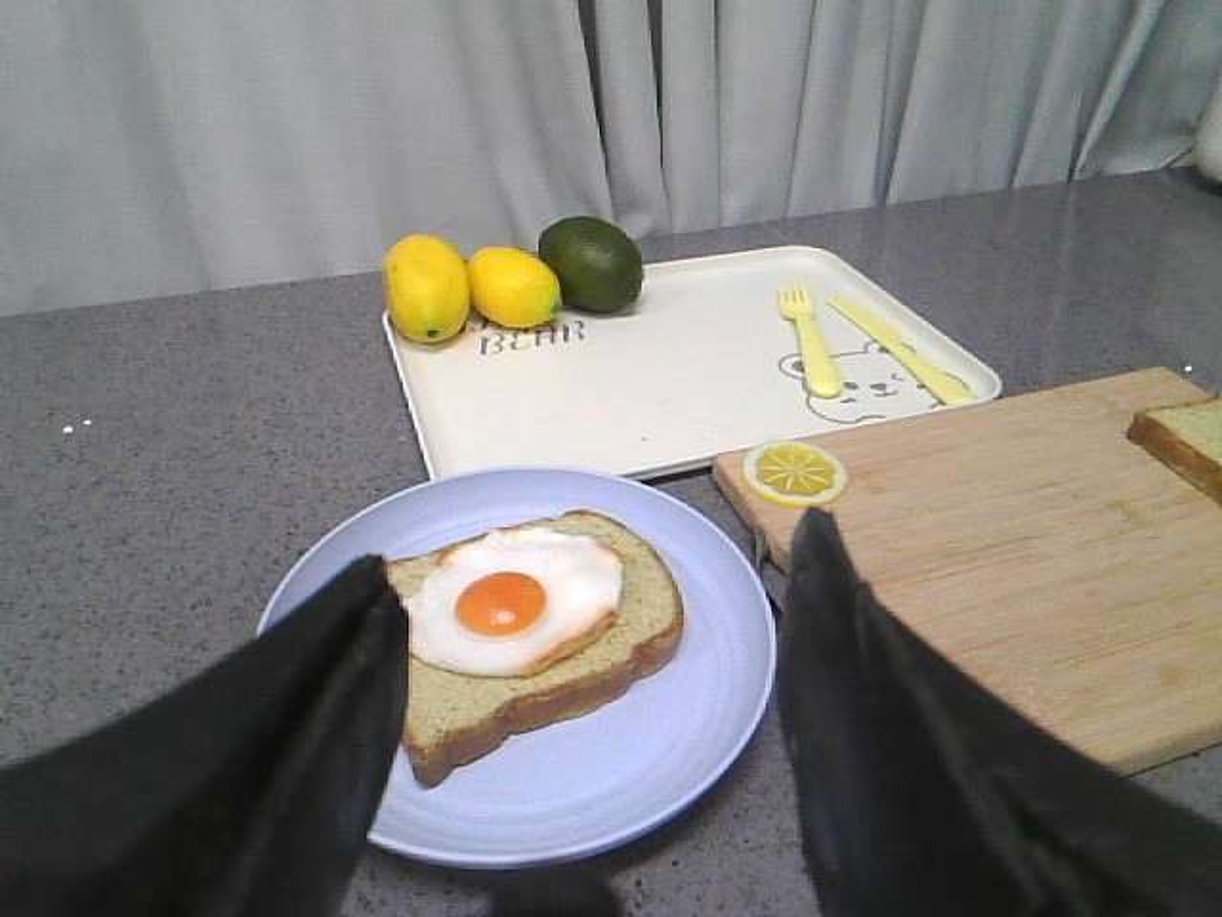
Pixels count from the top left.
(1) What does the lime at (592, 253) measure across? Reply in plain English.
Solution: Looks like 0.061 m.
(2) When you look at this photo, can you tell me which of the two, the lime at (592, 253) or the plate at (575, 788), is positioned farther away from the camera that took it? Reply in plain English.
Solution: The lime is further.
